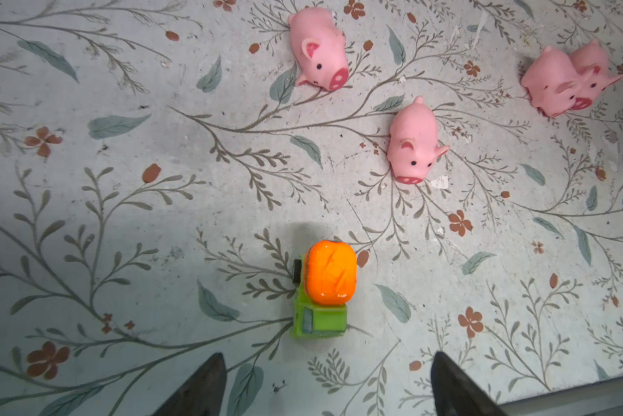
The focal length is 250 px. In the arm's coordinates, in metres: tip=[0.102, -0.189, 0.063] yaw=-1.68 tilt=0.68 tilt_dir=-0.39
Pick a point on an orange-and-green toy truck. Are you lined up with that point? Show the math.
Orange-and-green toy truck: at (324, 288)
Spot straight below the gripper: (305, 335)
Offset right in the picture ≈ 0.004 m
Offset up in the picture ≈ 0.027 m
Picture right, in the arm's axes = (cos(yaw), sin(yaw)) = (cos(-1.68), sin(-1.68)) = (-0.109, -0.994)
Picture up, in the arm's axes = (-sin(yaw), cos(yaw)) = (0.994, -0.109)
Move = offset right × picture right + offset up × picture up = 0.004 × (-0.109, -0.994) + 0.027 × (0.994, -0.109) = (0.026, -0.007) m
Target = tip + move = (0.102, -0.189) + (0.026, -0.007) = (0.128, -0.196) m
Length of the move = √(0.026² + (-0.007)²) = 0.027 m
Lined up (within 0.02 m)? 0.027 ≥ 0.02, so no
